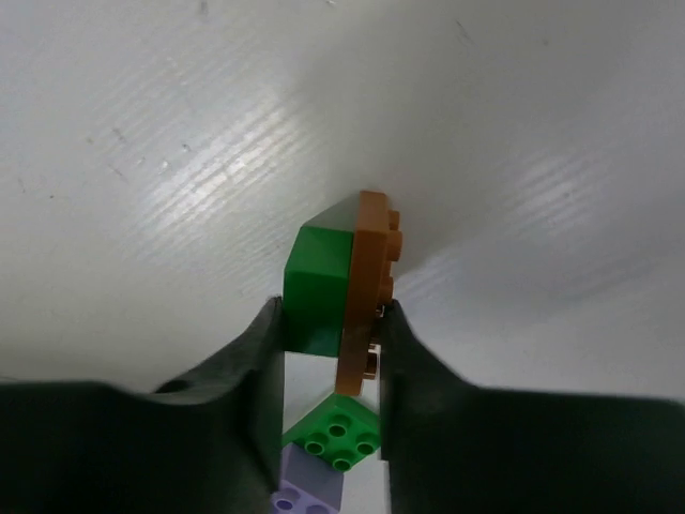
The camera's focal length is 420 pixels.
Q: Which would the camera see as farther away: the green lego seen at (339, 434) or the orange-brown plate seen at (370, 273)? Answer in a sentence.
A: Measured from the camera, the farther of the green lego seen at (339, 434) and the orange-brown plate seen at (370, 273) is the green lego.
Q: Find the distance between the green brick seen at (319, 287) and the green lego seen at (339, 434). A rough figure will do. Answer in a sentence.
A: Measured in 3D, the distance from the green brick seen at (319, 287) to the green lego seen at (339, 434) is 9 cm.
Q: Is it more than 7.1 cm from the camera to the green brick seen at (319, 287)?
A: yes
Q: Guess how far the spot at (434, 288) is from the lens. A rough figure will do. Answer in a sentence.
A: The distance between the lens and the spot at (434, 288) is 16 cm.
Q: What's the distance from my viewpoint to the spot at (16, 321)? A rough figure will do. Answer in a sentence.
A: The distance from the camera to the spot at (16, 321) is 18 cm.
Q: From the camera's point of view, is the spot at (510, 256) or the spot at (558, 493) farther away? Answer in a sentence.
A: Comparing the spot at (558, 493) with the spot at (510, 256), the object at greater depth is the spot at (510, 256).
Q: If I'm looking through this camera, how far away is the spot at (136, 368)? A rough figure will do. Answer in a sentence.
A: Measured from the camera, the spot at (136, 368) is 19 cm away.
Q: Estimate how far from the lens the spot at (402, 183) is. A rough figure will do. Answer in a sentence.
A: By my estimate, the spot at (402, 183) is 14 cm from the camera.
